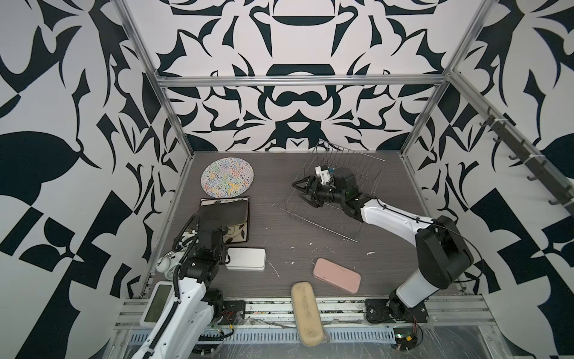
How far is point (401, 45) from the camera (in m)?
0.87
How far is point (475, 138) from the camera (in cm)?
81.9
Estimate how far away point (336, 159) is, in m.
1.15
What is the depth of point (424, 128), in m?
1.13
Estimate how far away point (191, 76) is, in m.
0.96
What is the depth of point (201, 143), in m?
1.23
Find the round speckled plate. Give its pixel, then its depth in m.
(224, 177), 1.128 m
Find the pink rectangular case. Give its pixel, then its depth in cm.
(348, 279), 80.2 cm
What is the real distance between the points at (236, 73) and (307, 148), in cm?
53.4
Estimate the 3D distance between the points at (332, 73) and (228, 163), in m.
0.66
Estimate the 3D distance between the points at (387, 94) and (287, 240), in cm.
79.3
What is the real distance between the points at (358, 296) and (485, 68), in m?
0.90
